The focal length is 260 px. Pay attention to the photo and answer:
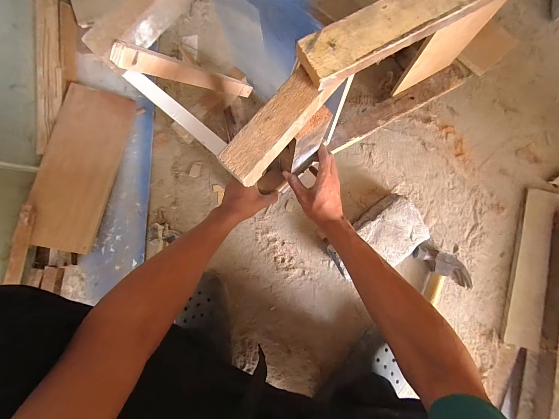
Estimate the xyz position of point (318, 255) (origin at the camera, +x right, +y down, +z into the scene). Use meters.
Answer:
(0.091, 0.108, 0.604)

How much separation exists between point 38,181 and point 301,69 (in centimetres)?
63.3

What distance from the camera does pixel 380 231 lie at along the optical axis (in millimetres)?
537

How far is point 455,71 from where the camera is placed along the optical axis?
595mm

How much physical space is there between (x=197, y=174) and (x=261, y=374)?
450 mm

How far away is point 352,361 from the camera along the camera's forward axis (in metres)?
0.524

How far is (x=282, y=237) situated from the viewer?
60.8cm

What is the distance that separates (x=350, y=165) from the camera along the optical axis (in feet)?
2.063

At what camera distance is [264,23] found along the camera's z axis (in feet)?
1.244

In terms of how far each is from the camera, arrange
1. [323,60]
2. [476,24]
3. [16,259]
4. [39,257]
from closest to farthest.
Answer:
[323,60] → [476,24] → [16,259] → [39,257]

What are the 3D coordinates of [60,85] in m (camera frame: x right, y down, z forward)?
(-0.537, -0.304, 0.630)

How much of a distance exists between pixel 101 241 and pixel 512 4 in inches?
46.77

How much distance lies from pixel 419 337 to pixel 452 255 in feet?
1.234

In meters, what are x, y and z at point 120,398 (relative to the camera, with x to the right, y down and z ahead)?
(-0.131, 0.156, 0.212)

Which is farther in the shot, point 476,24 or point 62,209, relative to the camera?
point 62,209

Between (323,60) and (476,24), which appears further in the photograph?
(476,24)

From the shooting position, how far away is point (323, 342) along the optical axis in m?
0.579

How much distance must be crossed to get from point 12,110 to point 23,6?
270 mm

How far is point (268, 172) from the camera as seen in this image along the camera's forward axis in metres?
0.541

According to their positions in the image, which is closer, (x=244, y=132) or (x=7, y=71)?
(x=244, y=132)

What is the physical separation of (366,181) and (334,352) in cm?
39.9

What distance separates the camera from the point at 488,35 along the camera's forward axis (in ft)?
2.102

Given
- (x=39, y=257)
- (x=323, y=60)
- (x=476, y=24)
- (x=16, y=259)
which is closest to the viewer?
(x=323, y=60)
